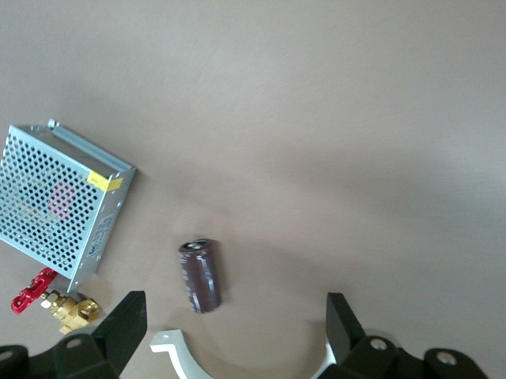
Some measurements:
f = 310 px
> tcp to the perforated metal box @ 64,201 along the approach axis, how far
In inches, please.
4.1 inches in the pointing direction.
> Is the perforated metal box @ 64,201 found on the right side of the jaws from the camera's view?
No.
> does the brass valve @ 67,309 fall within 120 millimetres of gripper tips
No.
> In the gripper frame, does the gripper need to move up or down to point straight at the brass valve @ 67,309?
In the tool frame, the vertical direction toward the brass valve @ 67,309 is down.
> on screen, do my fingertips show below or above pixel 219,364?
In the photo, the fingertips are above pixel 219,364.
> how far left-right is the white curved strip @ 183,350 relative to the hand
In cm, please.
From here, 6.4 centimetres to the left.
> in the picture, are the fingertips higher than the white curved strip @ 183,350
Yes.
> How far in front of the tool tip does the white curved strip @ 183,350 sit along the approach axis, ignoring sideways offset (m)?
Around 0.138 metres forward.
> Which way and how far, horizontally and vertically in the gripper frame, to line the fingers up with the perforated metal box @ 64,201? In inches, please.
Move the gripper 6.1 inches to the left and 1.8 inches up.
